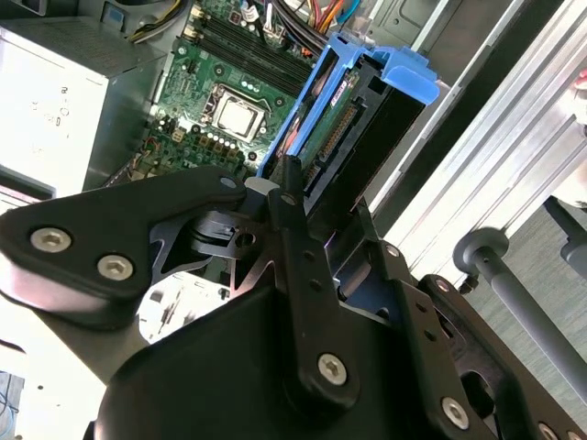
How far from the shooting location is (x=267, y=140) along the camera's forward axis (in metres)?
0.44

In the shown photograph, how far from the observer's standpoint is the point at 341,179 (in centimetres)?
13.8

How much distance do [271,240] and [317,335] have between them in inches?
1.38

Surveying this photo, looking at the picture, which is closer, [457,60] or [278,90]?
[457,60]

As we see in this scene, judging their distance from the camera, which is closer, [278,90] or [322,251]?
[322,251]

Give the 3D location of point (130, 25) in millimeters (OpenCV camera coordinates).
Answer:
(-173, -206, 384)

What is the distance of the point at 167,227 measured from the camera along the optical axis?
88 mm

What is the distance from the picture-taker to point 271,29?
0.36 meters

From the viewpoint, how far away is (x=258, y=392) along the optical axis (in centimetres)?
6.2

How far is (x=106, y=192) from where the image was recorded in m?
0.08

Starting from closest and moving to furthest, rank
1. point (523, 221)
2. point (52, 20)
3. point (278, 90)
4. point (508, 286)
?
1. point (52, 20)
2. point (278, 90)
3. point (508, 286)
4. point (523, 221)

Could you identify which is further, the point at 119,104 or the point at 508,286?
the point at 508,286

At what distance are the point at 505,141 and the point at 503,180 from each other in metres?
0.06

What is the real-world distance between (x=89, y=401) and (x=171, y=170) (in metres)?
0.42

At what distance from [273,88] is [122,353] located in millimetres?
383

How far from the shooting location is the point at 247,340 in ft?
0.23

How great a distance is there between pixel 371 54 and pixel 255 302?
4.17 inches

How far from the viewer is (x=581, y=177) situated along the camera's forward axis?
697 millimetres

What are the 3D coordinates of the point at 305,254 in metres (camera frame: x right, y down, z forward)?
(0.003, 0.009, 0.093)

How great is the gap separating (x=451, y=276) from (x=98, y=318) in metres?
0.58

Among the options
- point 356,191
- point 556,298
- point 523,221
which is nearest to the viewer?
point 356,191

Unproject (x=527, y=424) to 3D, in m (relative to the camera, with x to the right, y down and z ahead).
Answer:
(0.051, 0.045, 0.078)

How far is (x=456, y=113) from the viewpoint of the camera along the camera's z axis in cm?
27.0
